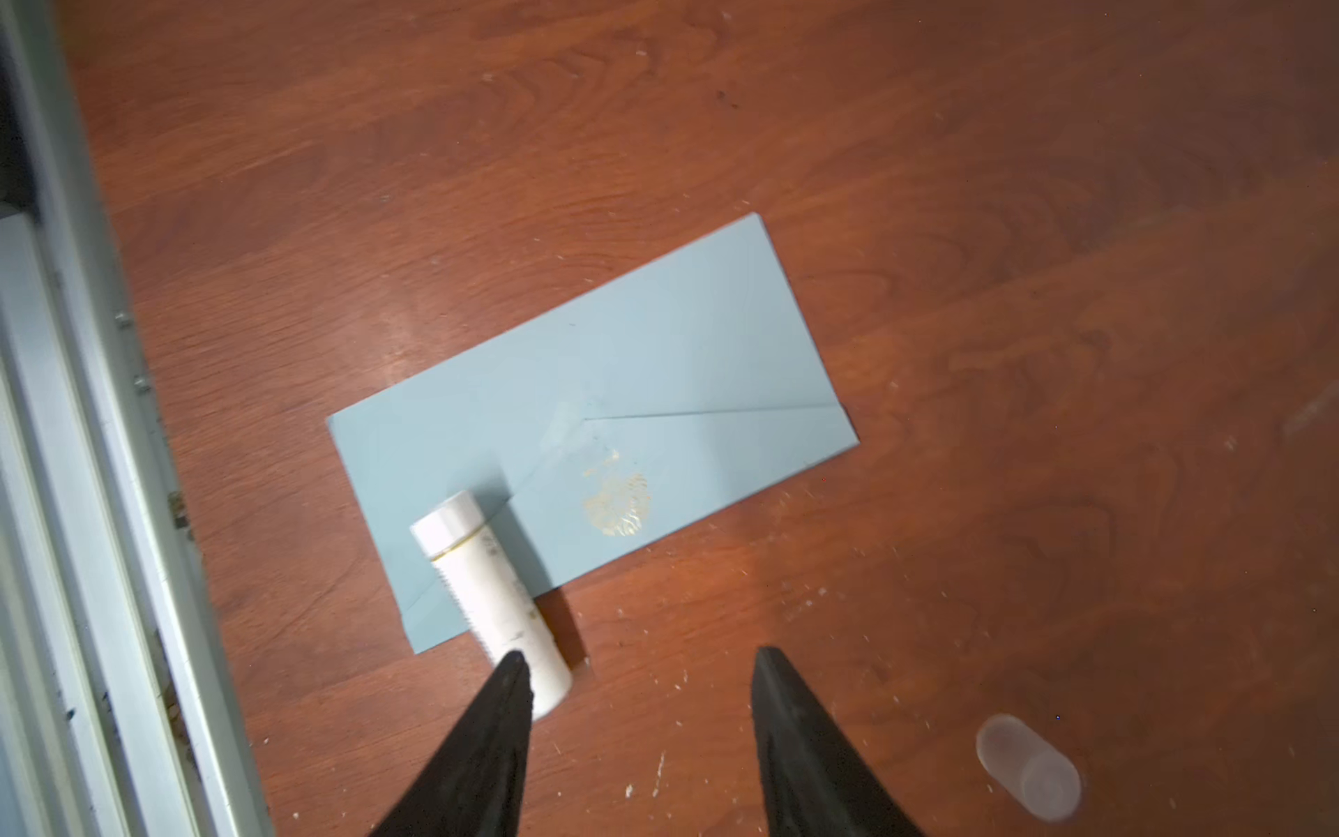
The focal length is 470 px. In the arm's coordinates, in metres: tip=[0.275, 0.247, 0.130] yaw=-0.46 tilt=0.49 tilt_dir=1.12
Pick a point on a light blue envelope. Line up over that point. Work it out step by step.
Light blue envelope: pixel (653, 362)
Going straight down, the gripper lands at: (638, 533)
Offset right in the picture ≈ 0.007 m
Offset up in the picture ≈ 0.074 m
Picture right, in the arm's axes = (cos(yaw), sin(yaw)) = (cos(-0.46), sin(-0.46)) = (0.896, -0.444)
Picture up, in the arm's axes = (-sin(yaw), cos(yaw)) = (0.444, 0.896)
Move = offset right * picture right + offset up * picture up = 0.007 * (0.896, -0.444) + 0.074 * (0.444, 0.896) = (0.039, 0.063) m
Target = tip + move = (0.275, 0.247) + (0.039, 0.063) = (0.314, 0.310) m
Length of the move = sqrt(0.039^2 + 0.063^2) = 0.074 m
Lined up to begin with (within 0.02 m)? 0.074 >= 0.02, so no
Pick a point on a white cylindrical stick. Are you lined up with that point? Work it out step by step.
White cylindrical stick: pixel (486, 579)
Going straight down, the gripper lands at: (638, 533)
Offset right in the picture ≈ -0.064 m
Offset up in the picture ≈ -0.015 m
Picture right, in the arm's axes = (cos(yaw), sin(yaw)) = (cos(-0.46), sin(-0.46)) = (0.896, -0.444)
Picture up, in the arm's axes = (-sin(yaw), cos(yaw)) = (0.444, 0.896)
Move = offset right * picture right + offset up * picture up = -0.064 * (0.896, -0.444) + (-0.015) * (0.444, 0.896) = (-0.064, 0.015) m
Target = tip + move = (0.275, 0.247) + (-0.064, 0.015) = (0.211, 0.262) m
Length of the move = sqrt((-0.064)^2 + 0.015^2) = 0.066 m
Lined up (within 0.02 m)? 0.066 >= 0.02, so no
